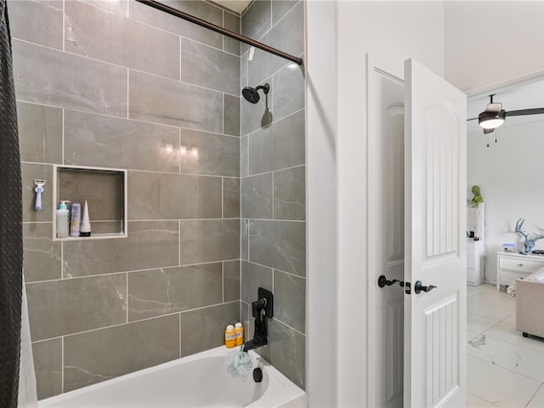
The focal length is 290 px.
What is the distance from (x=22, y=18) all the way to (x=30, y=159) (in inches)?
26.3

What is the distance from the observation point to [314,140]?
1410 millimetres

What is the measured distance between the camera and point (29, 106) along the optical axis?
139 centimetres

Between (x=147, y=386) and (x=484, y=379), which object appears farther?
(x=484, y=379)

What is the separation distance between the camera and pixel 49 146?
56.4 inches

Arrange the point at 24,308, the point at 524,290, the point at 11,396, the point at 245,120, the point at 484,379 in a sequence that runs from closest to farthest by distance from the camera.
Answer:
the point at 11,396
the point at 24,308
the point at 245,120
the point at 484,379
the point at 524,290

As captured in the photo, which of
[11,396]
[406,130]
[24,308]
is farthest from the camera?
[406,130]

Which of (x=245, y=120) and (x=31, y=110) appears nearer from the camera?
(x=31, y=110)

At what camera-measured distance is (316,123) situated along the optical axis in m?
1.40

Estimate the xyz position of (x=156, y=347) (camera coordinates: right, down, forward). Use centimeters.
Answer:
(-68, 85, 172)

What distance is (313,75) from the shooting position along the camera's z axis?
142 cm

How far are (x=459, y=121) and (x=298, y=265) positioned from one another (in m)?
1.28

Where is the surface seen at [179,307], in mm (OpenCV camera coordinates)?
(-569, 640, 1791)

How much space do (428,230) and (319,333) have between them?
0.74 m

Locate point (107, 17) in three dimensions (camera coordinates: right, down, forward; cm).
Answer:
(-90, -102, 158)

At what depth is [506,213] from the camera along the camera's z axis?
515cm

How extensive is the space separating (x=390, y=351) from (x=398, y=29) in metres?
1.75

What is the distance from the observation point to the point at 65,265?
4.82ft

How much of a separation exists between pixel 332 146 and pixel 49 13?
60.7 inches

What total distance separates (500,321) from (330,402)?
3.39 m

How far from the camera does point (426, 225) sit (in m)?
1.44

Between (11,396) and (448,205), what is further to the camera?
(448,205)

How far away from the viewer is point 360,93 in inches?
54.3
